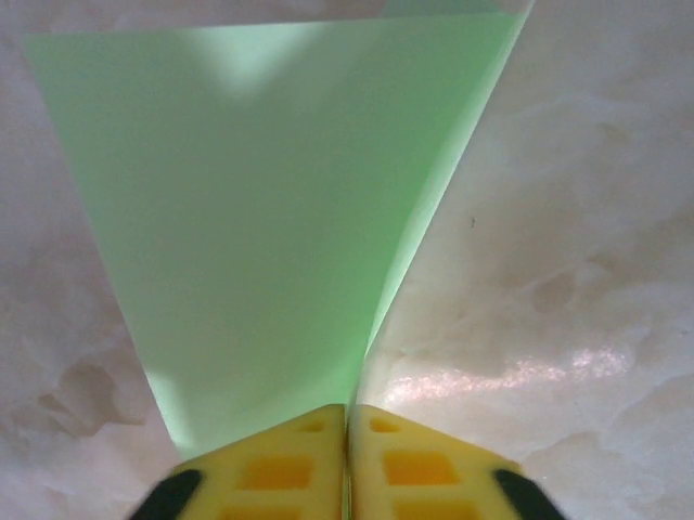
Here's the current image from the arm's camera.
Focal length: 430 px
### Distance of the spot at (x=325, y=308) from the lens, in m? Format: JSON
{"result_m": 0.109}

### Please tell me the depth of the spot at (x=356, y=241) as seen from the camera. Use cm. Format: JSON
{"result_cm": 10.1}

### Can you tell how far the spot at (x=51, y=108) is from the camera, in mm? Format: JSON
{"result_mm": 114}

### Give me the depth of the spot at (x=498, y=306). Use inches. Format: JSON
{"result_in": 3.8}

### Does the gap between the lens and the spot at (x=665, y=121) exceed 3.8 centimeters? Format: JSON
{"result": true}

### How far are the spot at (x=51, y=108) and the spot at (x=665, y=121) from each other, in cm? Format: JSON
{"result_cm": 14.4}

